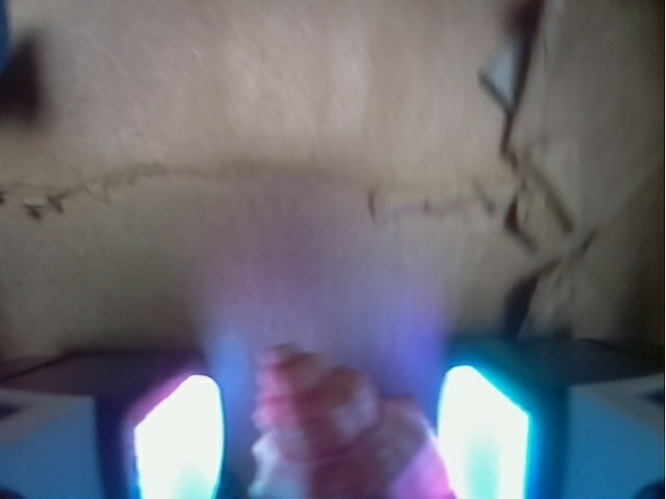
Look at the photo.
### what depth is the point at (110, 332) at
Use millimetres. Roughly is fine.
61mm

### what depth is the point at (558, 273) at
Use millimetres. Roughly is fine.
66mm

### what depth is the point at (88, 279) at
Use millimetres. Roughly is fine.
59mm

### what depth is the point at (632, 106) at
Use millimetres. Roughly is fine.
60mm

